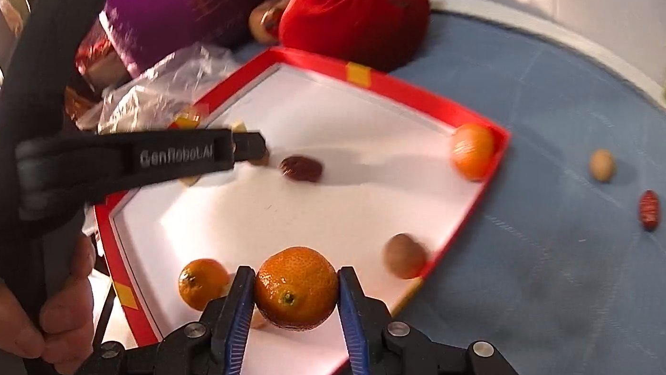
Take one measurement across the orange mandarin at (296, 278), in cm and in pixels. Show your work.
True span ≈ 3.4 cm
Opposite edges: (296, 246), (296, 330)
Span in pixels = 330 - 246 = 84 px
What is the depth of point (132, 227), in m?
0.254
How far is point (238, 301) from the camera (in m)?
0.094
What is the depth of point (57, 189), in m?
0.060
